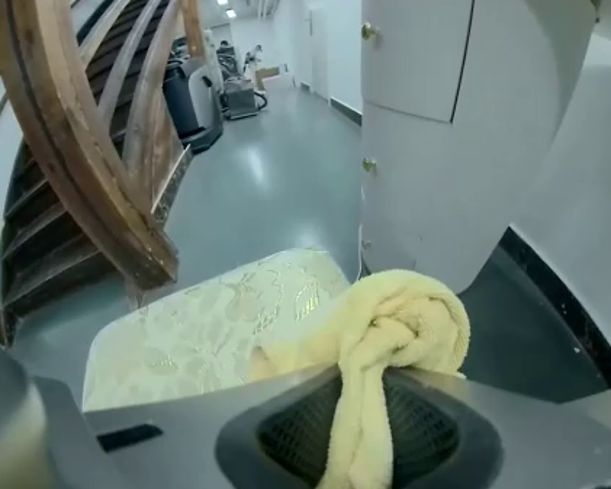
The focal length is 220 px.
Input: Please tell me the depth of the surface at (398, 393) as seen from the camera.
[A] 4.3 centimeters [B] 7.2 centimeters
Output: B
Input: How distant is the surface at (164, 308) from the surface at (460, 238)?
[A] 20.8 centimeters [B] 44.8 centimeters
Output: B
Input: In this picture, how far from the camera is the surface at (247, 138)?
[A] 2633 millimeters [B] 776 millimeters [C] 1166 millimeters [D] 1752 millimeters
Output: D
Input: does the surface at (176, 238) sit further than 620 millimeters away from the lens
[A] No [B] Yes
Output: B
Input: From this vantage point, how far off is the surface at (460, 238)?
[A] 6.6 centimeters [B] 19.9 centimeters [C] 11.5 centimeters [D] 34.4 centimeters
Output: D
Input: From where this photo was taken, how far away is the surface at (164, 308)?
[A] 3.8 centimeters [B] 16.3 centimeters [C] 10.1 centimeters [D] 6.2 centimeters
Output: B
